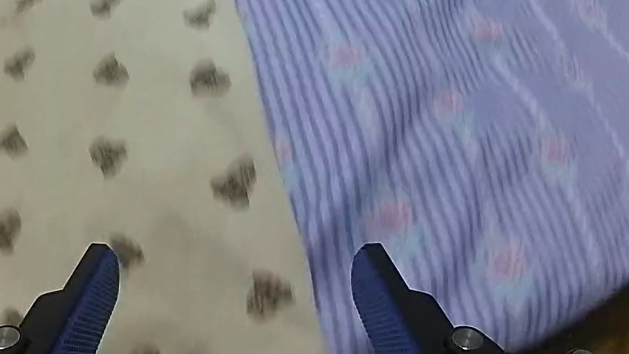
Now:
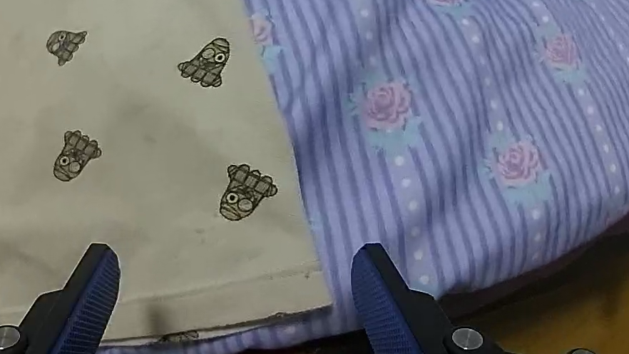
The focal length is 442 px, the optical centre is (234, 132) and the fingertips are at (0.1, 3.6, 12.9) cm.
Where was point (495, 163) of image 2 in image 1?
[485, 264]
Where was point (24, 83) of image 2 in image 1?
[70, 187]
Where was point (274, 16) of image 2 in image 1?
[294, 134]
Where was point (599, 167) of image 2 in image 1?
[582, 260]
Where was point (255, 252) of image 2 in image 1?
[275, 343]
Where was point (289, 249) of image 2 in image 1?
[303, 342]
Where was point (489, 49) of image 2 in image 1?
[486, 157]
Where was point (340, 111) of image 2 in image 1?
[350, 225]
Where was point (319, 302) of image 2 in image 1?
out of view
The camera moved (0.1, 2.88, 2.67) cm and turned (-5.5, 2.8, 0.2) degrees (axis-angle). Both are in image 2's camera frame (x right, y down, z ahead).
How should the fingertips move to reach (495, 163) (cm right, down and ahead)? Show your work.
In image 1: (485, 264)
Lens distortion: too large to triangulate
Estimated depth ≈ 15.1 cm
Right of the camera ≈ 10.2 cm
Down from the camera ≈ 1.2 cm
Offset = (right, down, depth) − fingertips = (10.2, 1.2, 15.1) − (0.1, 3.6, 12.9) = (10.1, -2.4, 2.2) cm
Between the fingers? no
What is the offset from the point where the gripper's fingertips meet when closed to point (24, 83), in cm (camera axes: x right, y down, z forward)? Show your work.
In image 1: (70, 187)
Lens distortion: too large to triangulate
Estimated depth ≈ 17.6 cm
Right of the camera ≈ -9.1 cm
Down from the camera ≈ -2.1 cm
Offset = (right, down, depth) − fingertips = (-9.1, -2.1, 17.6) − (0.1, 3.6, 12.9) = (-9.2, -5.7, 4.7) cm
Between the fingers? no
